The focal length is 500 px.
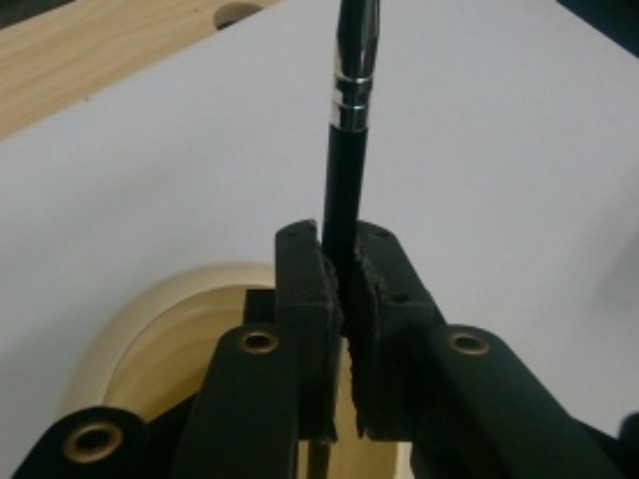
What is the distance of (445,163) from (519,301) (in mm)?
99

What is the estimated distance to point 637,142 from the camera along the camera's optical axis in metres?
0.39

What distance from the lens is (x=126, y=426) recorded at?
5.9 centimetres

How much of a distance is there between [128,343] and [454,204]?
234mm

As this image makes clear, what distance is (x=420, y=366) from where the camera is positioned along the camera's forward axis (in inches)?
2.93

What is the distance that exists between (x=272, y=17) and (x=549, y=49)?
0.23 meters

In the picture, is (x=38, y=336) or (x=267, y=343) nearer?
(x=267, y=343)

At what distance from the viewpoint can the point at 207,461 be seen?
0.171 ft

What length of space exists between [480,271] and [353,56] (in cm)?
23.7

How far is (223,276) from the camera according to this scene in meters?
0.15

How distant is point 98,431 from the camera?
0.193 feet

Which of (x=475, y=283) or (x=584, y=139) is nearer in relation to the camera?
(x=475, y=283)

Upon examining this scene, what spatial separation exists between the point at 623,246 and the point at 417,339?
315 millimetres

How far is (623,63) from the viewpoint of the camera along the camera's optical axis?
1.437 feet

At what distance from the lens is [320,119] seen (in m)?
0.32

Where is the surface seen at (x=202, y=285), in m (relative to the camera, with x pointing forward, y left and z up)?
(0.146, 0.035, -0.014)

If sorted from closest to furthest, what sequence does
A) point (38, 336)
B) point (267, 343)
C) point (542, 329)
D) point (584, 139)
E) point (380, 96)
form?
1. point (267, 343)
2. point (38, 336)
3. point (542, 329)
4. point (380, 96)
5. point (584, 139)

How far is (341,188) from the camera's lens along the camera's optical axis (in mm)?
94

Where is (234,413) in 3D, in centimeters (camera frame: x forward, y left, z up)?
(5.9, 1.0, -2.0)

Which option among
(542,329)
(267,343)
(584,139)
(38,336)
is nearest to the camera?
(267,343)

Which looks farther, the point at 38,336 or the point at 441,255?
the point at 441,255

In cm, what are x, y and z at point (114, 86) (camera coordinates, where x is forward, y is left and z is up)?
(29.5, 12.4, 9.3)

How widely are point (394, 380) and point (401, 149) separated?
0.26 meters
